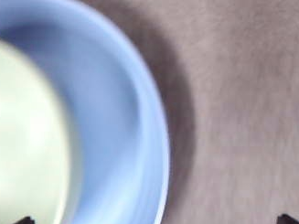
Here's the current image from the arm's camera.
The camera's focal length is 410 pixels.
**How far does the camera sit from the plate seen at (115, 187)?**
Approximately 24.1 centimeters.

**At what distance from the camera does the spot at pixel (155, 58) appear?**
Around 25.0 centimeters.

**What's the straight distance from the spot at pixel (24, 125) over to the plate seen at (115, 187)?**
approx 7.4 centimeters

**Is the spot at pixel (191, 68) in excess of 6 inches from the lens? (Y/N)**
Y

